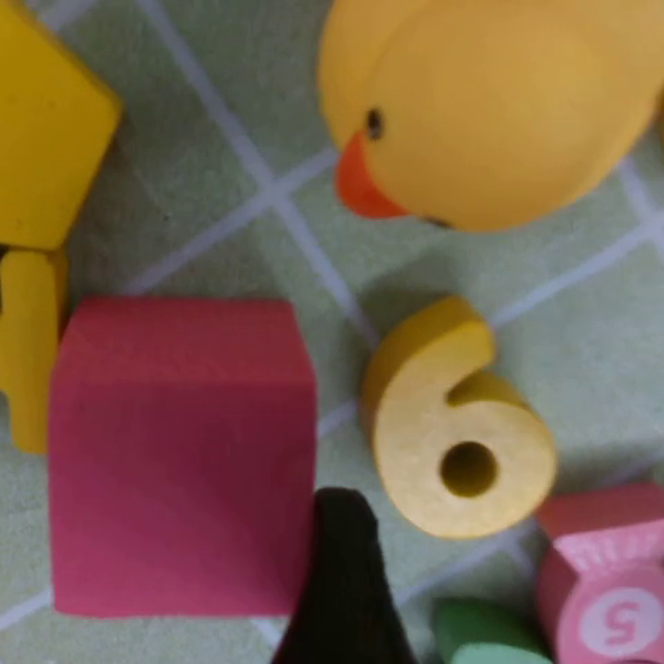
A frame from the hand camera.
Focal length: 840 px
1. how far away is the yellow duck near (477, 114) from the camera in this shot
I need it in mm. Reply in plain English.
Maybe 89 mm.
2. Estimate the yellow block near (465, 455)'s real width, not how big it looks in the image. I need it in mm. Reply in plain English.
25 mm wide.
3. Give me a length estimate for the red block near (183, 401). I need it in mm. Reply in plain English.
That's around 47 mm.
